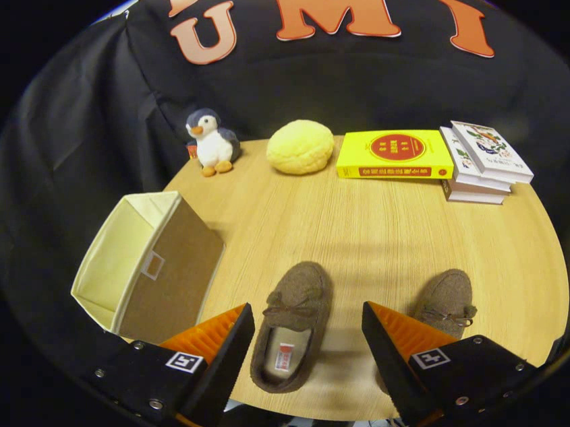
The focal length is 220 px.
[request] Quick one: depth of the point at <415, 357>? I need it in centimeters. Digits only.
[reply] 6.1
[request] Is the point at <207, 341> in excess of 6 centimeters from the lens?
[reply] yes
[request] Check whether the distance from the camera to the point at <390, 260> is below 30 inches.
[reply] yes
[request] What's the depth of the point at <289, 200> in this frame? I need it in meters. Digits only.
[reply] 0.513
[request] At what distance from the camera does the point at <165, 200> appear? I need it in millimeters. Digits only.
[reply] 356
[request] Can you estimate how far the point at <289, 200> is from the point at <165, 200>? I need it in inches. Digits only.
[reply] 10.8
